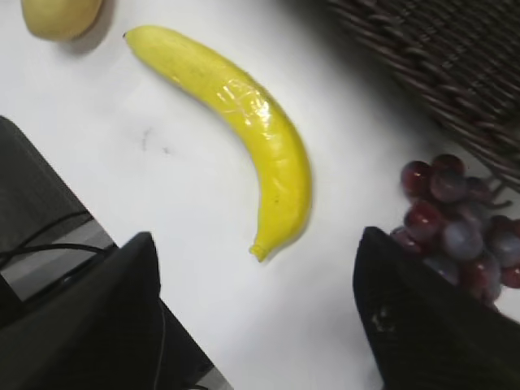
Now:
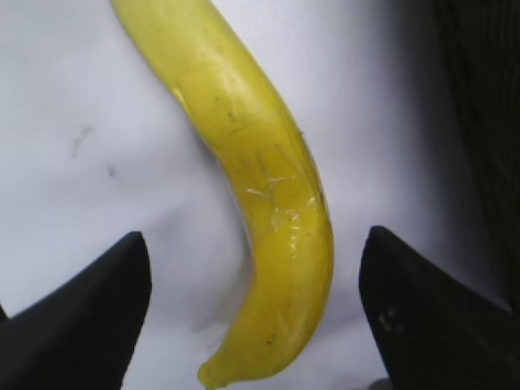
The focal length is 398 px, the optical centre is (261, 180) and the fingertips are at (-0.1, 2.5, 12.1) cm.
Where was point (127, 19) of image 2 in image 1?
[143, 54]
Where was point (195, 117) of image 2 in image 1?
[186, 85]
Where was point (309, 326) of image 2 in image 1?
[301, 182]
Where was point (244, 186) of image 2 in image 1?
[223, 110]
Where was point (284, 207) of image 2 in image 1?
[250, 111]
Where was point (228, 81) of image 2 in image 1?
[194, 58]
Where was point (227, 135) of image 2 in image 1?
[204, 86]
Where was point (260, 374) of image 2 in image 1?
[284, 230]
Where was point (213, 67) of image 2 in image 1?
[184, 55]
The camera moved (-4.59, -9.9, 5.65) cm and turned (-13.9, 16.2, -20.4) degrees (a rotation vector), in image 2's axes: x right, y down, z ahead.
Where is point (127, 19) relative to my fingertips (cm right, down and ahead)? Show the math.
Same point in image 1: (143, 54)
Lens distortion: small
With the camera's turn undone = (143, 54) rotated by (13.9, -16.2, 20.4) degrees = (69, -156)
Disparity in y = -156 - 19 = -175 px
Pixels from centre = -156 - 180 = -336 px
Depth = (focal length · move down - pixels from centre · move ahead) / disparity = (398 · (-9.9) - (-336) · 5.65) / (-175) = (-3940.2 - (-1898.4)) / (-175) = -2041.8 / (-175) = 11.7 cm
Right of the camera = (x - centre x) · depth / focal length = (127 - 261) · 11.7 / 398 = -3.9 cm
Down from the camera = (y - centre y) · depth / focal length = (19 - 180) · 11.7 / 398 = -4.7 cm
From the fingertips = (right, down, depth) - fingertips = (-3.9, -4.7, 11.7) - (-0.1, 2.5, 12.1) = (-3.8, -7.2, -0.4) cm
Between the fingers? no
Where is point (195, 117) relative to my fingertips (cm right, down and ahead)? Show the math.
Same point in image 1: (186, 85)
Lens distortion: small
With the camera's turn undone = (186, 85) rotated by (13.9, -16.2, 20.4) degrees = (113, -87)
Disparity in y = -87 - 117 = -204 px
Pixels from centre = -87 - 180 = -267 px
Depth = (focal length · move down - pixels from centre · move ahead) / disparity = (398 · (-9.9) - (-267) · 5.65) / (-204) = (-3940.2 - (-1508.55)) / (-204) = -2431.65 / (-204) = 11.9 cm
Right of the camera = (x - centre x) · depth / focal length = (195 - 261) · 11.9 / 398 = -2.0 cm
Down from the camera = (y - centre y) · depth / focal length = (117 - 180) · 11.9 / 398 = -1.9 cm
From the fingertips = (right, down, depth) - fingertips = (-2.0, -1.9, 11.9) - (-0.1, 2.5, 12.1) = (-1.9, -4.4, -0.2) cm
Between the fingers? no
